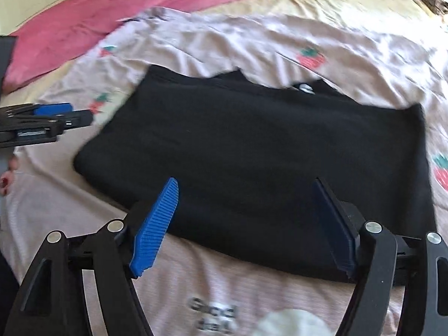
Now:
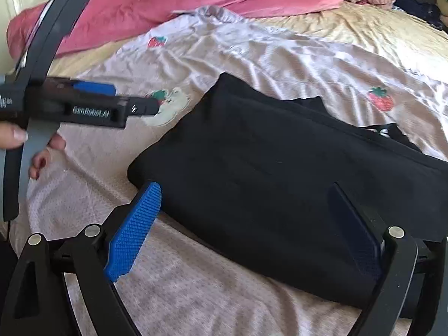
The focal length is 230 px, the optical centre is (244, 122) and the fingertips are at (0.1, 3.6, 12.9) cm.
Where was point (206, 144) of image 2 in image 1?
[131, 129]
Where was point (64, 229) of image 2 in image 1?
[35, 223]
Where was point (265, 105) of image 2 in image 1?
[185, 86]
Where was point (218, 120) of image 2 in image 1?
[144, 107]
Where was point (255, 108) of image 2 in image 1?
[175, 91]
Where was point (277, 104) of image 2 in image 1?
[197, 83]
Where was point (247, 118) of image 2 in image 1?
[165, 100]
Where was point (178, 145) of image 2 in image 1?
[110, 136]
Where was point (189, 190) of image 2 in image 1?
[118, 170]
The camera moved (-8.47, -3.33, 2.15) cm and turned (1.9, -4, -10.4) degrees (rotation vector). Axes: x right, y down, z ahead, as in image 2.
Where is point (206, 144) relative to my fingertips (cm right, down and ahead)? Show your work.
Match in image 1: (131, 129)
Lens distortion: too large to triangulate
Depth by eye ~ 26.7 cm
Right of the camera ~ -4.5 cm
Down from the camera ~ 2.7 cm
Offset = (right, down, depth) - fingertips = (-4.5, 2.7, 26.7) - (0.1, 3.6, 12.9) = (-4.6, -0.9, 13.8) cm
Between the fingers? no
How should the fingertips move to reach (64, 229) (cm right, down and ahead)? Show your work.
Match in image 1: (35, 223)
Lens distortion: too large to triangulate
Depth by eye ~ 18.5 cm
Right of the camera ~ -21.3 cm
Down from the camera ~ 12.7 cm
Offset = (right, down, depth) - fingertips = (-21.3, 12.7, 18.5) - (0.1, 3.6, 12.9) = (-21.4, 9.1, 5.6) cm
Between the fingers? no
